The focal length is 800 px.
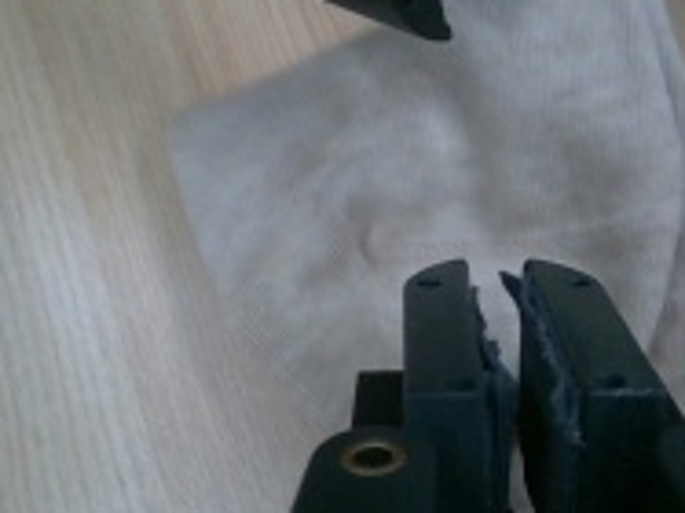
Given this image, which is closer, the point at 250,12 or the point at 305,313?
the point at 305,313

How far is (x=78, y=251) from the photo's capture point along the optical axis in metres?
0.16

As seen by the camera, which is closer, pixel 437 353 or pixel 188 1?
pixel 437 353

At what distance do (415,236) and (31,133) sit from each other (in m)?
0.08

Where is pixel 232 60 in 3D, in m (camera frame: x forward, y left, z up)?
(0.169, 0.022, 0.040)

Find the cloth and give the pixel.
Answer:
(478,144)

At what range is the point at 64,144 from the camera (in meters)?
0.17

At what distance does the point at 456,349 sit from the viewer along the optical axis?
7.1cm

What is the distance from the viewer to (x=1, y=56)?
0.17m

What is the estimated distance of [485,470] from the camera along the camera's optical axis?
0.212ft

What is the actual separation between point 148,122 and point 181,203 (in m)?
0.02

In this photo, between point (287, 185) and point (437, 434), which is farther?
point (287, 185)

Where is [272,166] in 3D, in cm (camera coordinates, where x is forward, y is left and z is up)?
(15.6, 1.3, 1.7)

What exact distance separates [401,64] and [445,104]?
0.01 meters

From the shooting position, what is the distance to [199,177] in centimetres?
15.8

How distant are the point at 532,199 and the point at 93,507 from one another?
0.10m

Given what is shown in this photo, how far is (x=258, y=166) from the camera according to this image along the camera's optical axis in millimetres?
157

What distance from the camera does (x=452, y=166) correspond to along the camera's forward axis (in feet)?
0.48
